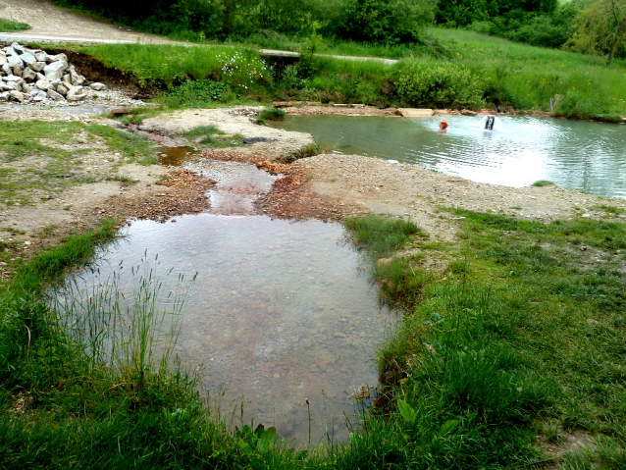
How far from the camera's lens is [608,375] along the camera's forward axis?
11.6ft

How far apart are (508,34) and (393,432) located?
52.5m

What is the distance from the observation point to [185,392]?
136 inches

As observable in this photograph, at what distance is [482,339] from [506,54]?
35956 millimetres

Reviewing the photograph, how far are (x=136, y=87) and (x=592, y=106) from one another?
75.7ft

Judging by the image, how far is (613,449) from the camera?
9.12ft

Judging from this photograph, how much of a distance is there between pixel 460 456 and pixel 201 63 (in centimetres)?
1845

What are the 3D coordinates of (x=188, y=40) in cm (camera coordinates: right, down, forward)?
(-629, -984, 2272)

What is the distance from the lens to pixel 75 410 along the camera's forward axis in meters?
3.20

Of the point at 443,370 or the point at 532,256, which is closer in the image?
the point at 443,370

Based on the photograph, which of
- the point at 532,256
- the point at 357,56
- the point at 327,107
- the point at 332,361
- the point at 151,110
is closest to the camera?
the point at 332,361

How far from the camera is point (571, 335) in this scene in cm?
405

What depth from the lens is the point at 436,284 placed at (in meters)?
5.29

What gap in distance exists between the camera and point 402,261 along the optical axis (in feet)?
19.7

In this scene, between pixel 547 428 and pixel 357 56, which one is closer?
pixel 547 428

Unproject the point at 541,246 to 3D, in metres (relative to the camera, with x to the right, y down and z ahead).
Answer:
(3.17, 0.16, 6.24)

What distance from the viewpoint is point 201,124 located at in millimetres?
13078

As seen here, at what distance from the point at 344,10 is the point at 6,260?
88.8ft

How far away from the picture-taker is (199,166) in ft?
32.5

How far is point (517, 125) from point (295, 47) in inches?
473

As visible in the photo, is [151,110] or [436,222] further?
[151,110]

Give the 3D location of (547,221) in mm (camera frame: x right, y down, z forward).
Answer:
(3875, -227, 7430)

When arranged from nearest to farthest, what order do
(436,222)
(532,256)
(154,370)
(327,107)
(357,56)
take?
(154,370)
(532,256)
(436,222)
(327,107)
(357,56)
